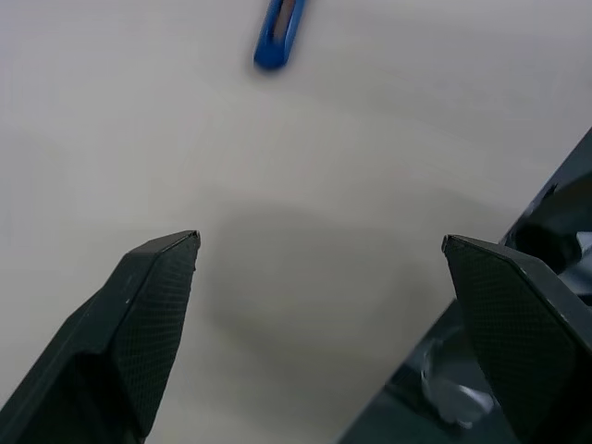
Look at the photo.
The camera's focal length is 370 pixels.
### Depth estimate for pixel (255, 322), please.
about 10.3 cm

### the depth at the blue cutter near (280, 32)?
about 15.3 cm

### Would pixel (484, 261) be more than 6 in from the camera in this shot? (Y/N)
N

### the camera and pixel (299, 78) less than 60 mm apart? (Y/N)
N

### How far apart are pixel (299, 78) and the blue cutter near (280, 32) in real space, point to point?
about 2.6 cm

